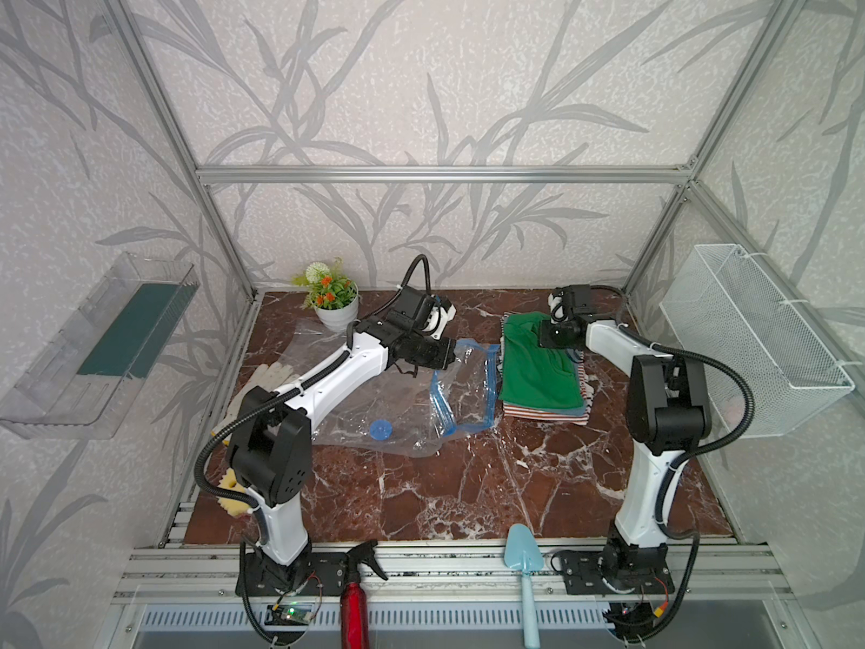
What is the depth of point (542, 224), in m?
1.106
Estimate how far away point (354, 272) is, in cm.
122.7
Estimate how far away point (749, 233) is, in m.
0.826
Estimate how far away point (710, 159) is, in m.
0.917
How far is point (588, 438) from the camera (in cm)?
93.4
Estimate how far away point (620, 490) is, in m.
0.853
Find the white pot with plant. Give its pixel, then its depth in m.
(334, 298), 1.012 m
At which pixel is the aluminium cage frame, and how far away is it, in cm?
(733, 580), 75.3 cm
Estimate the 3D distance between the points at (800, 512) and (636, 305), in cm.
66.7
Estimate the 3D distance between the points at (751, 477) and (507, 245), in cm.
77.2
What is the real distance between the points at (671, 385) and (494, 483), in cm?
42.5
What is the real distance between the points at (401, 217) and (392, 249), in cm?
11.0
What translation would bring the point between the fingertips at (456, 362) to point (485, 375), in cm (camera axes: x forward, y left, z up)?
10.3, -8.0, -4.1
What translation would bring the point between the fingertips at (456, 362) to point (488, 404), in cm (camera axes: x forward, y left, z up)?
9.4, -8.5, -11.0
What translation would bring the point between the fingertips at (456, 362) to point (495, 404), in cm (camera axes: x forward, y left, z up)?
8.3, -10.0, -10.9
